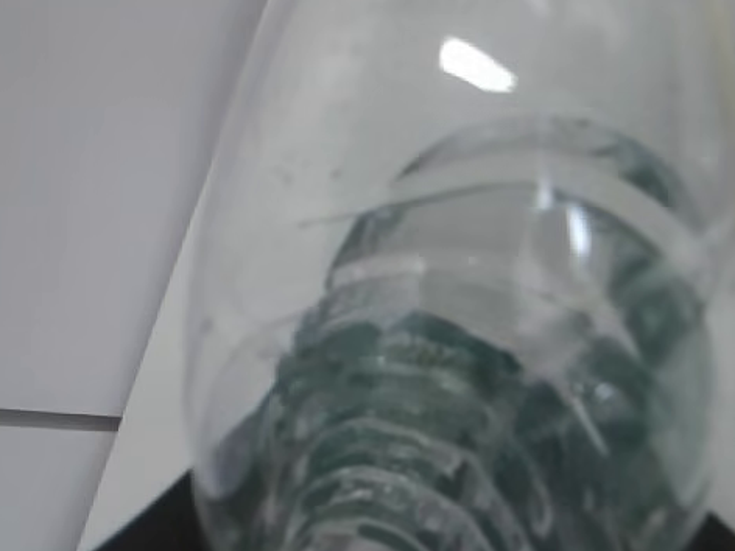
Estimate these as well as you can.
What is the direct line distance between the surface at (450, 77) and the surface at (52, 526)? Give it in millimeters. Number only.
300

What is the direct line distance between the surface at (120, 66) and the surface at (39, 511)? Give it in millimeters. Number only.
224

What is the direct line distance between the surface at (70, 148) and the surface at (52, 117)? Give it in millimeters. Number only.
16

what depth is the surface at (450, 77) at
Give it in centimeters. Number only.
32.4

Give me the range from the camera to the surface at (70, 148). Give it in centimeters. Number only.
37.1

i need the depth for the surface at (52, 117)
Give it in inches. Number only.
14.2

